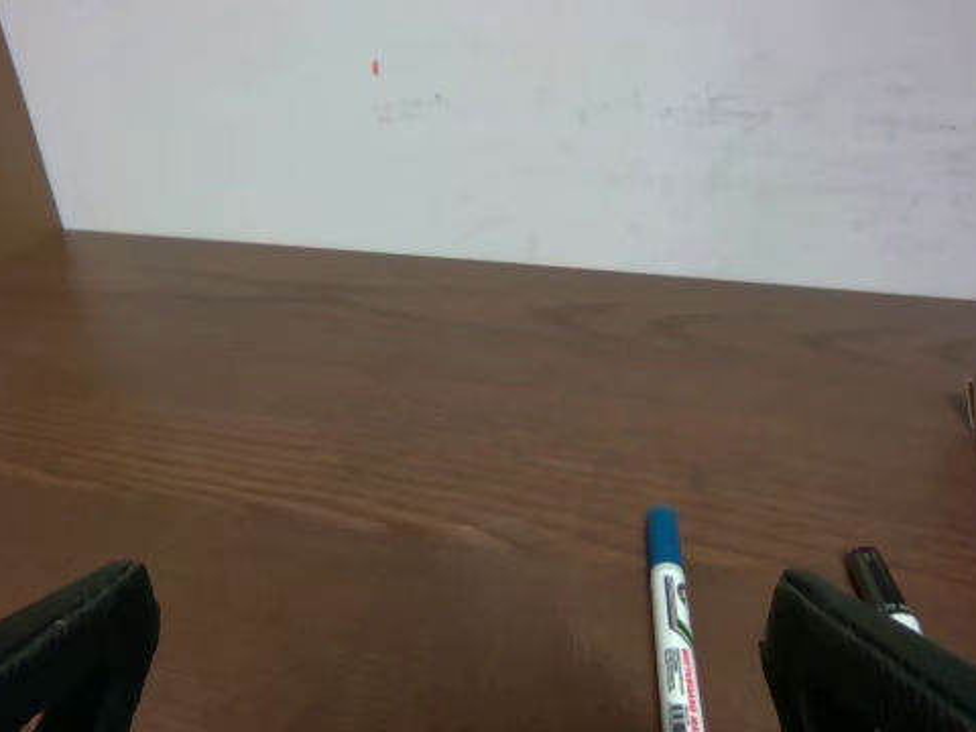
**TCP to the blue marker near [676, 641], side/vertical/depth components? Report lengths in centimetres.**
8.8 to the right, 14.1 down and 11.7 forward

**Exercise: find the lateral displacement from the fingertips to the black marker near [869, 572]. Report lengths in centimetres.**
18.9 to the right

**If the gripper moves 7 cm in the direction it points, is it still short of the black marker near [869, 572], or not? Write 1 for yes and 0 for no.**
1

